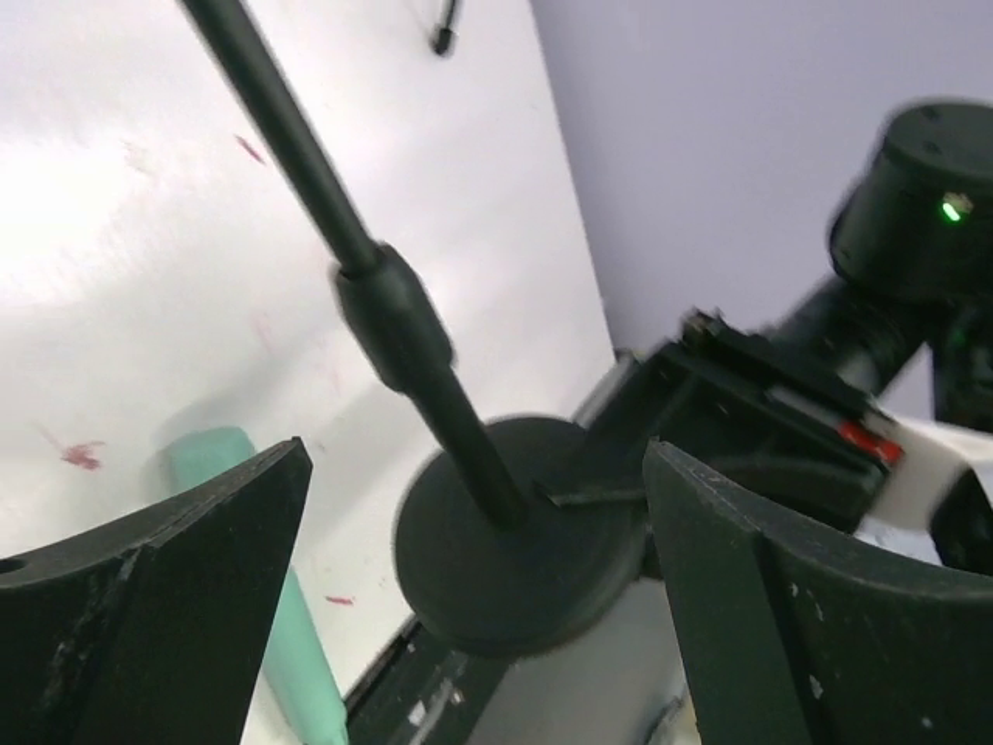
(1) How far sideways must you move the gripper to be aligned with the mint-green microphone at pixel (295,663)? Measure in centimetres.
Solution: Looks like 11.1 cm to the left.
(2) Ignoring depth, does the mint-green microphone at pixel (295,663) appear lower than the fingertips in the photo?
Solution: Yes.
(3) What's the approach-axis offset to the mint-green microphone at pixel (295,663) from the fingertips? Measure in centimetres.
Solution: 1.6 cm or so.
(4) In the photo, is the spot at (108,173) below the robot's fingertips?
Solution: No.
